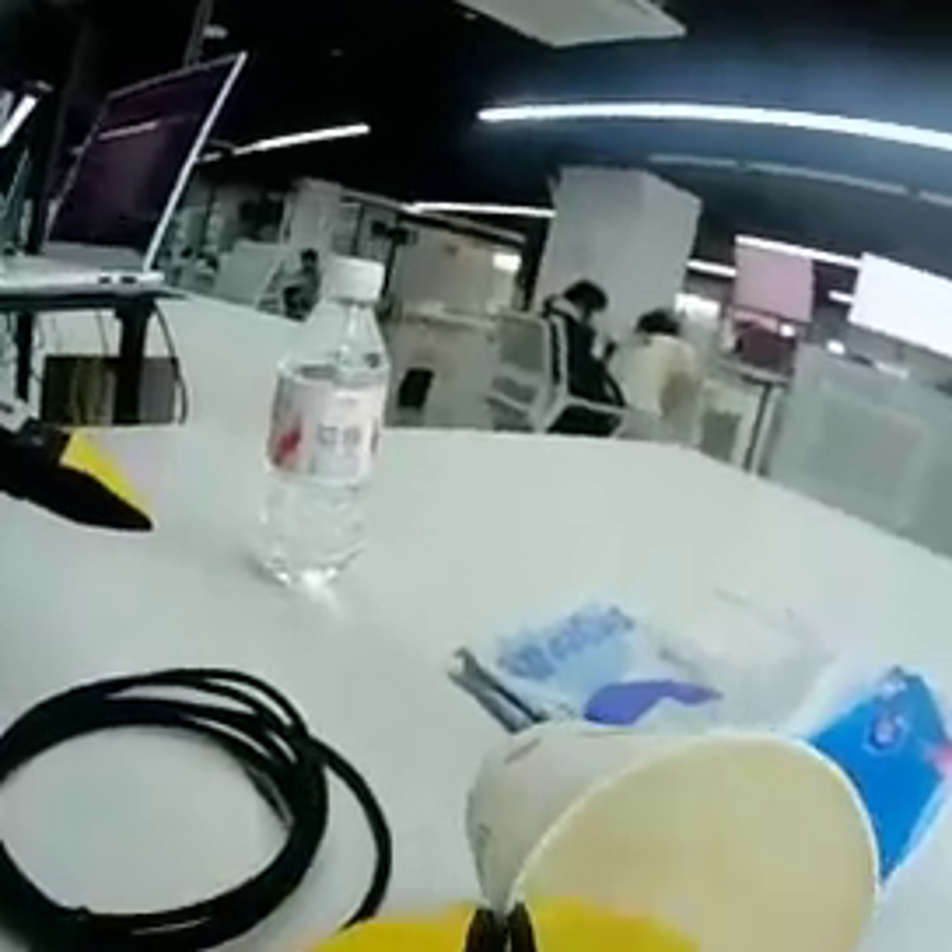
1. Would the bottle go between two walls 2cm apart?
(a) Yes
(b) No
b
2. Depth to the white paper cup, please.
(a) 18.7cm
(b) 11.6cm
(c) 7.2cm
(d) 4.5cm
b
3. How long would a straight line from the white paper cup at (726, 838) to the bottle at (330, 400) be?
(a) 59.1cm
(b) 29.9cm
b
